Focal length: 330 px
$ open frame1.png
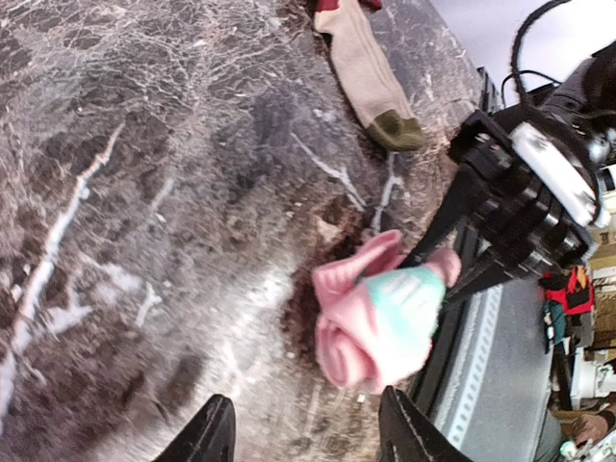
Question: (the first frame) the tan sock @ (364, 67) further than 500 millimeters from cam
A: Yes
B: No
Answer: B

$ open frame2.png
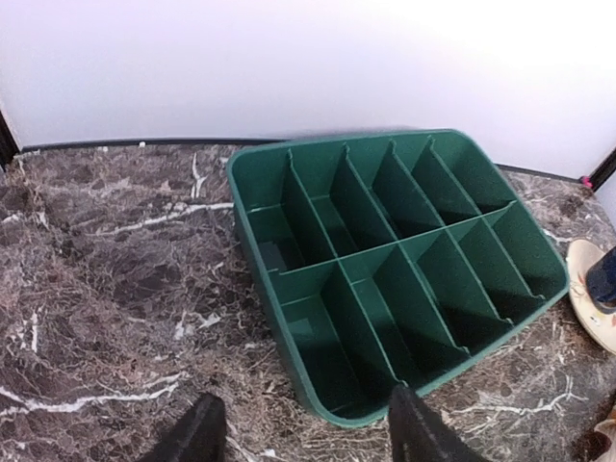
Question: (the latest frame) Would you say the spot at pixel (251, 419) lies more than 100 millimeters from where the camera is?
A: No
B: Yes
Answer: B

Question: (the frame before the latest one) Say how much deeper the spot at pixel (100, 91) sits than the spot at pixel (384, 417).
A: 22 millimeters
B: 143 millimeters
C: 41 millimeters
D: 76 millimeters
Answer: C

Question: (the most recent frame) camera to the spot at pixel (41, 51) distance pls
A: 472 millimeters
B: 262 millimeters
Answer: B

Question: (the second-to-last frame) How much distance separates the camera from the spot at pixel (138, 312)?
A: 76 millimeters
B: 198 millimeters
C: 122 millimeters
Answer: C

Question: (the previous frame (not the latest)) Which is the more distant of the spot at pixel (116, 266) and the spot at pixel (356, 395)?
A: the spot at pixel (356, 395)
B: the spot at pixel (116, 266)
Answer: A

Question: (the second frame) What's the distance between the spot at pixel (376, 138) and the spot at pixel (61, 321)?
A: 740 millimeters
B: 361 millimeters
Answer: B

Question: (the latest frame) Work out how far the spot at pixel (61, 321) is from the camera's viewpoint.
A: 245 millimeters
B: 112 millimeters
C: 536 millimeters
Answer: A

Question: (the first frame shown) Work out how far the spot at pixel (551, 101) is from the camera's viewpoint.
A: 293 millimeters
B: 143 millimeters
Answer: B

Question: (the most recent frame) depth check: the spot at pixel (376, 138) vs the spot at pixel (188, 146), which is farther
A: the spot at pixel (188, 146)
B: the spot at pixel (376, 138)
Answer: A

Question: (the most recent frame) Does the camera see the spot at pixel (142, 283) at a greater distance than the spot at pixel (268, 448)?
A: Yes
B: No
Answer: A

